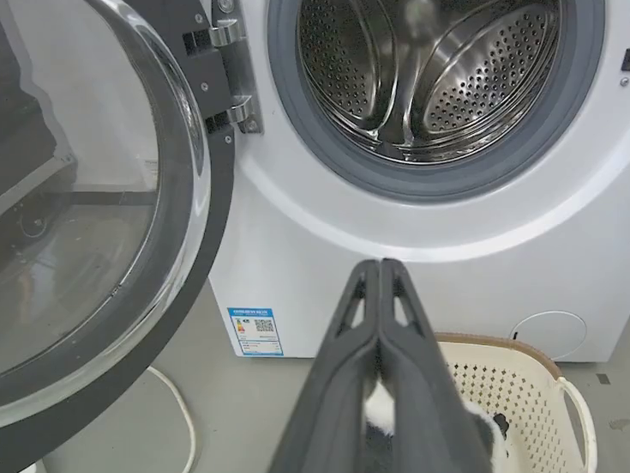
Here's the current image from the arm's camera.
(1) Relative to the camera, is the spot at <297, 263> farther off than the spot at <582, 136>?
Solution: yes
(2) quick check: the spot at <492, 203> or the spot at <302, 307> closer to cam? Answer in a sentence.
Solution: The spot at <492, 203> is the nearer one.
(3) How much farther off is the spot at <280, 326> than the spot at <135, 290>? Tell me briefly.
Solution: Something like 10.6 inches.
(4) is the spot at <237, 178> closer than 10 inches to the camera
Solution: no
